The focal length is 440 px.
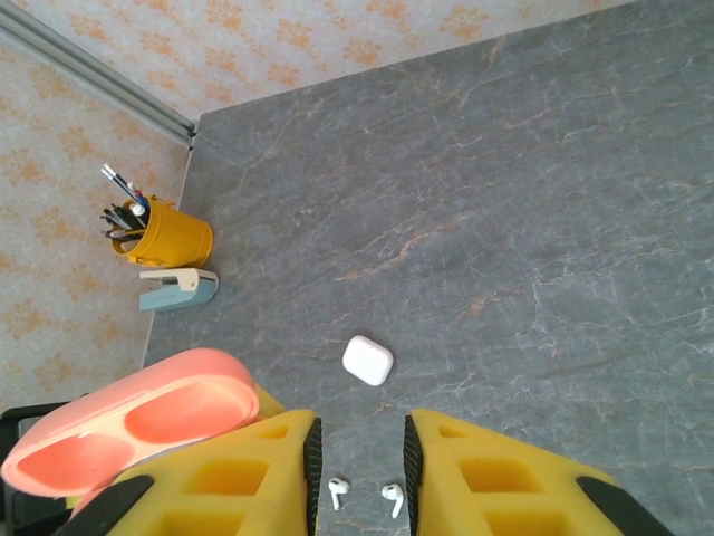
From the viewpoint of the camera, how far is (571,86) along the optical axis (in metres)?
0.481

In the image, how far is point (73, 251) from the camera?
2.277ft

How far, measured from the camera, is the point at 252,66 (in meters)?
0.667

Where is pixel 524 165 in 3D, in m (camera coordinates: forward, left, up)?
(0.484, -0.182, 0.110)

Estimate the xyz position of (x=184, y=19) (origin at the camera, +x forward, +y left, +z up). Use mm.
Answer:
(591, 242, 334)

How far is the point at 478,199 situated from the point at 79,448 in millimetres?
463

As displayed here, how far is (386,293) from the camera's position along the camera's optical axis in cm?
52.7

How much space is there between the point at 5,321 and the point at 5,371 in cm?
7.1

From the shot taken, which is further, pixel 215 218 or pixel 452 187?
pixel 215 218

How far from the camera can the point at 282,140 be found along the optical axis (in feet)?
2.259

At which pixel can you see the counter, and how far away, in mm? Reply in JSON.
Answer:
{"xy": [536, 223], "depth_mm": 461}

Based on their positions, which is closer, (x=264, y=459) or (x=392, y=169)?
(x=264, y=459)

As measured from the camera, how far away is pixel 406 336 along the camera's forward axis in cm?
50.0

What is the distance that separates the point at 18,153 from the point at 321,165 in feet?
1.456

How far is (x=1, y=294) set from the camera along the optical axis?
24.06 inches

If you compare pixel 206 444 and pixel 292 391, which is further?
pixel 292 391

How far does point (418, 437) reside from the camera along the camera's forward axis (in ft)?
0.250

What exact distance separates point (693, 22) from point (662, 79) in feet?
0.212
